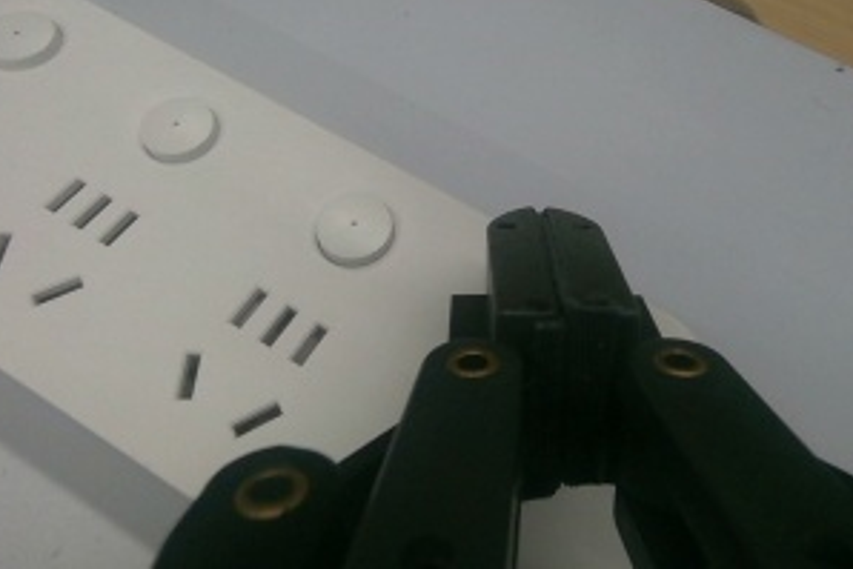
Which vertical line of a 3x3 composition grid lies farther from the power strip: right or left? right
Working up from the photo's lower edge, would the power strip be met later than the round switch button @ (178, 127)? no
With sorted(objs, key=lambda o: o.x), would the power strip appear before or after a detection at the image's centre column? before
